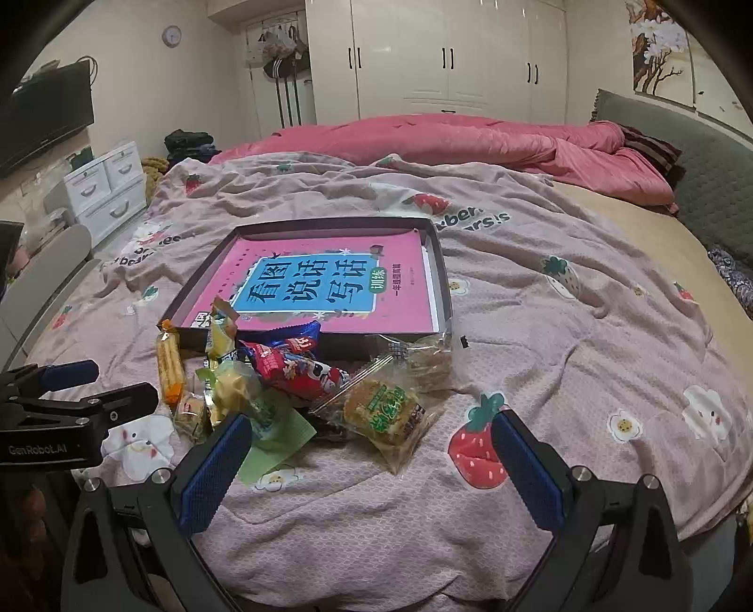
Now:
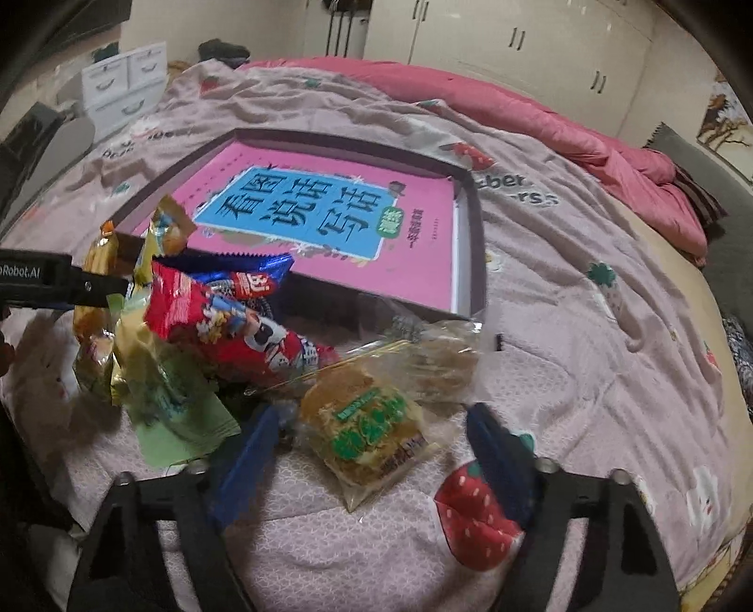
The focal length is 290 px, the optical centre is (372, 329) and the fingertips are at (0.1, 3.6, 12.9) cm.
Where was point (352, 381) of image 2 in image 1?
[368, 387]
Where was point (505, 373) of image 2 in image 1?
[481, 363]
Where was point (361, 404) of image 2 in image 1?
[379, 397]
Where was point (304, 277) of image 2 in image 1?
[328, 333]
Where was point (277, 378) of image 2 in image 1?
[329, 395]
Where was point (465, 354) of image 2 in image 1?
[438, 354]
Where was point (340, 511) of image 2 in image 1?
[387, 474]
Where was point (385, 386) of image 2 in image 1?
[388, 384]
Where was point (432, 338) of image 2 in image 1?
[415, 350]
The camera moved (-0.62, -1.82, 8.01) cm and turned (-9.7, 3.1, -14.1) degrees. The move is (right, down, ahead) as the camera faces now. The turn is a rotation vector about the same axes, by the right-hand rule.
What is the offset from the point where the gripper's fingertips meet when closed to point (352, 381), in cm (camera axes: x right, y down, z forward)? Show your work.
In image 1: (368, 387)
Lens distortion: small
With the camera's turn undone = (368, 387) rotated by (9.7, -3.1, 14.1) degrees = (345, 333)
Disparity in y = 333 − 381 = -48 px
Pixels from centre = 333 − 329 = 4 px
Depth = (focal length × move down − pixels from centre × move ahead) / disparity = (290 × (-1.82) − 4 × 8.01) / (-48) = (-527.8 − 32.04) / (-48) = -559.84 / (-48) = 11.7 cm
Right of the camera = (x − centre x) × depth / focal length = (352 − 372) × 11.7 / 290 = -0.8 cm
Down from the camera = (y − centre y) × depth / focal length = (381 − 329) × 11.7 / 290 = 2.1 cm
Offset = (right, down, depth) − fingertips = (-0.8, 2.1, 11.7) − (0.1, 3.6, 12.9) = (-0.9, -1.5, -1.2) cm
Between the fingers? maybe
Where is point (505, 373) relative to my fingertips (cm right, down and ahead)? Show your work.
In image 1: (481, 363)
Lens distortion: too large to triangulate
Depth ≈ 16.3 cm
Right of the camera ≈ 8.1 cm
Down from the camera ≈ 2.7 cm
Offset = (right, down, depth) − fingertips = (8.1, 2.7, 16.3) − (0.1, 3.6, 12.9) = (8.0, -0.9, 3.4) cm
Between the fingers? no
